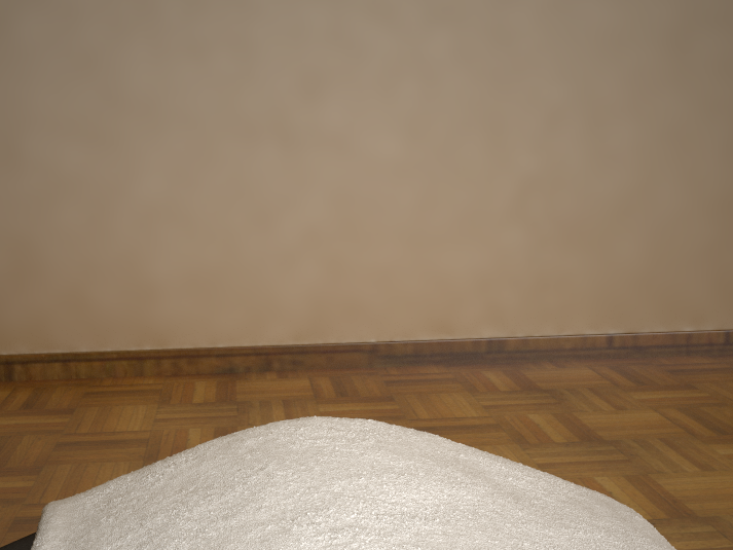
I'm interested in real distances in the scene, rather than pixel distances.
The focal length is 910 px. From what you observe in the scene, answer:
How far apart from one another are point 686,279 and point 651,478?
1406 mm

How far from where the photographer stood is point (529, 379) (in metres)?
3.27

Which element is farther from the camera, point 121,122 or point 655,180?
point 655,180

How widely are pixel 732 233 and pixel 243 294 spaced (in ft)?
6.19

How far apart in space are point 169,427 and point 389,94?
1422 millimetres

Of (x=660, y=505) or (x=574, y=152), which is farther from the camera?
(x=574, y=152)

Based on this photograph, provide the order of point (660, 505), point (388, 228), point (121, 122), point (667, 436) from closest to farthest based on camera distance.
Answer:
point (660, 505)
point (667, 436)
point (121, 122)
point (388, 228)

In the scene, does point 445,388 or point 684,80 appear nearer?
point 445,388

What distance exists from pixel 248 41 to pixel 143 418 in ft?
4.46

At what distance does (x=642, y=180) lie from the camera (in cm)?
349

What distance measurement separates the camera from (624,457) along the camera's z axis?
8.23 ft

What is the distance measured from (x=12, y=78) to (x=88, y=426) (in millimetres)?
1258

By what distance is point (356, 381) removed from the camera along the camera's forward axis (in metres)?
3.24

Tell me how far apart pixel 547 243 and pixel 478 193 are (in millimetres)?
328

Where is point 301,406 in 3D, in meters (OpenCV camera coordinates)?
(-0.21, 0.42, 2.95)

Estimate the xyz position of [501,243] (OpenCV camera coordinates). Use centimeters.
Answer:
(50, -12, 344)

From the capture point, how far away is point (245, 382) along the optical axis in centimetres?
322

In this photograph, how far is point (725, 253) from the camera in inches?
141

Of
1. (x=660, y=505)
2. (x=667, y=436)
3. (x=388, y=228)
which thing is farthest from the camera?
(x=388, y=228)

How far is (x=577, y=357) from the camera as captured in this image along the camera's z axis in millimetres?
3551

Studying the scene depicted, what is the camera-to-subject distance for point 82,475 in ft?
7.70

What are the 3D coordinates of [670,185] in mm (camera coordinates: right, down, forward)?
(1149, -341, 3508)

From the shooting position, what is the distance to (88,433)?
2.67 metres
